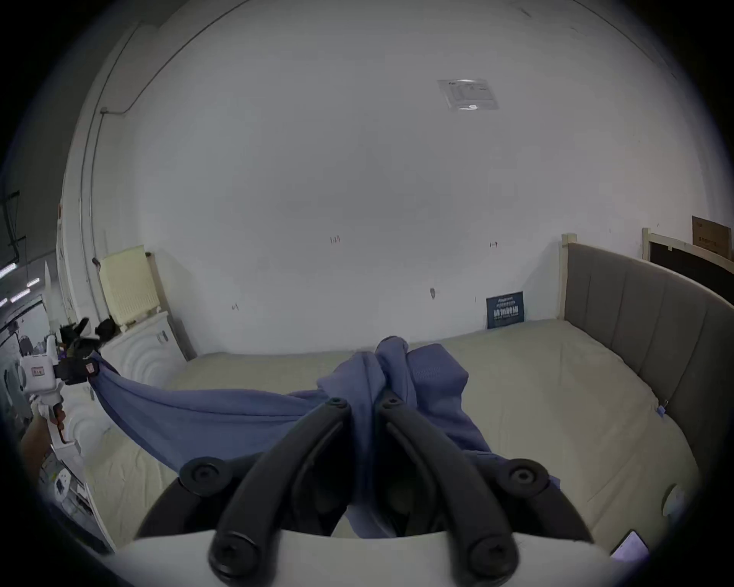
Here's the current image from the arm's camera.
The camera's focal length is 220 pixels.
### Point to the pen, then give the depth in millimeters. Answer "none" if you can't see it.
none

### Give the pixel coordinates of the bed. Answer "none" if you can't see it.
x=535, y=398

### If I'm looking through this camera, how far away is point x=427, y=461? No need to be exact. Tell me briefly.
Around 51 millimetres.

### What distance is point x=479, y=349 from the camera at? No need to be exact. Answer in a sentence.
Point x=479, y=349 sits about 679 millimetres away.

